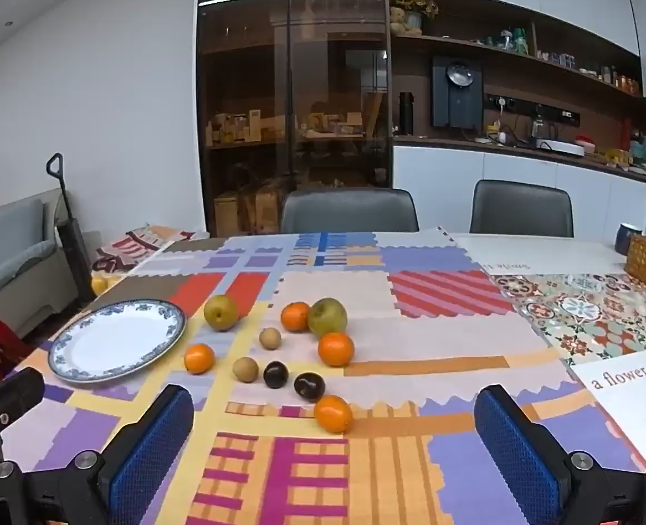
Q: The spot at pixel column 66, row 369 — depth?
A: Approx. 331 mm.
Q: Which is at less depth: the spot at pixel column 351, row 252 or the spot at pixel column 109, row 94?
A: The spot at pixel column 351, row 252.
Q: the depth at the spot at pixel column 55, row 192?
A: Approx. 1715 mm.
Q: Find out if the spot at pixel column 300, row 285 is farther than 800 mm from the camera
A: No.
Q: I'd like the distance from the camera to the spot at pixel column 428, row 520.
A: Approx. 185 mm.
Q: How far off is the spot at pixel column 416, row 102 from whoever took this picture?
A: Approx. 1594 mm.
